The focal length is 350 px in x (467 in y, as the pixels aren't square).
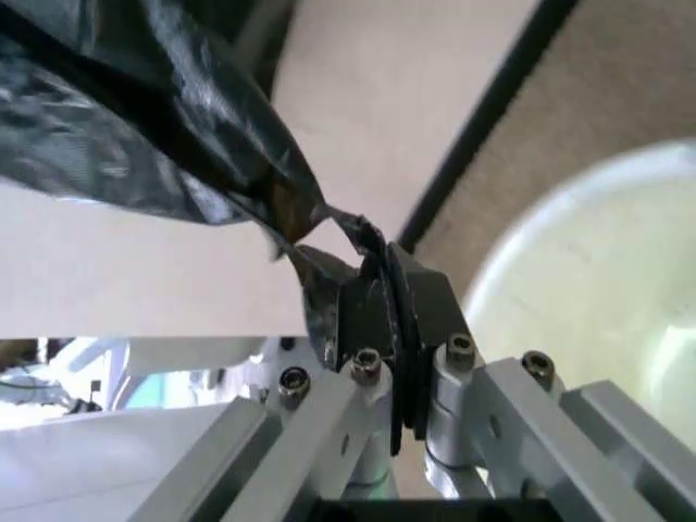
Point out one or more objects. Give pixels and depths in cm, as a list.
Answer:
- pale trash bin (587, 273): 25.0 cm

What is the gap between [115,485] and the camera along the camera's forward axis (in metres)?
0.980

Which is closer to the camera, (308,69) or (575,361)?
(575,361)

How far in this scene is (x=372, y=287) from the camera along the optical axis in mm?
122

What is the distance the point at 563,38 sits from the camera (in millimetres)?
451

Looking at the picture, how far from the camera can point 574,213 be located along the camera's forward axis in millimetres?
193

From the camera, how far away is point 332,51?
0.402 m

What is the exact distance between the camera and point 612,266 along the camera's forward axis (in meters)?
0.252

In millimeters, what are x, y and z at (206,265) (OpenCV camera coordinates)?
(-221, 4, 565)

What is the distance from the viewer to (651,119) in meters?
0.370

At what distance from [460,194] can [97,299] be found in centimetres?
60.0

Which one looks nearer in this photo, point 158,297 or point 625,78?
point 625,78

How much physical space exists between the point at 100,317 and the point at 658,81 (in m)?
0.786

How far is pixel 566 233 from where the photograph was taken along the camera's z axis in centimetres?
20.9

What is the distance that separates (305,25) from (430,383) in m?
0.359

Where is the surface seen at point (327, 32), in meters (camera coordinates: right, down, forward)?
(-0.017, -0.191, 0.386)

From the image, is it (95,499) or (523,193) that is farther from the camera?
(95,499)

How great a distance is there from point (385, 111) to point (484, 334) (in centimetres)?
29.3
